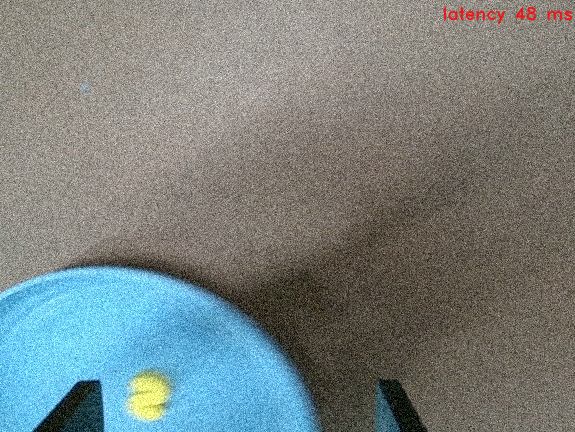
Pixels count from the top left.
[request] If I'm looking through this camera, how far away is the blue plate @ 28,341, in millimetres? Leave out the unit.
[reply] 235
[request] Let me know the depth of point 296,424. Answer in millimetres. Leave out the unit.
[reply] 227
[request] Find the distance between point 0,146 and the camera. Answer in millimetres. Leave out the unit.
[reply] 222
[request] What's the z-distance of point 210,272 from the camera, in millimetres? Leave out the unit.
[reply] 233
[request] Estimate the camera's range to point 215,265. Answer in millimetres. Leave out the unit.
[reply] 232
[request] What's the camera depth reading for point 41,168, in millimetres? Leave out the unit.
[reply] 224
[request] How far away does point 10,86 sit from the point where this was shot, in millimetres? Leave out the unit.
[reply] 216
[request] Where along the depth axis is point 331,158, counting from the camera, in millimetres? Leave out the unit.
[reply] 220
